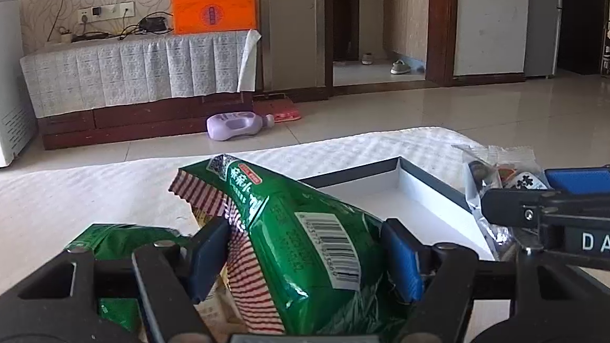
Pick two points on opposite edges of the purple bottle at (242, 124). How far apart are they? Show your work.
True span ≈ 35.5 cm
Opposite edges: (207, 129), (274, 121)
Span in pixels = √((274 - 207)² + (129 - 121)²) = 67 px
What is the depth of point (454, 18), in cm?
272.3
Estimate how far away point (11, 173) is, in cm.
150.3
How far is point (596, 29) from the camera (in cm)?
344.9
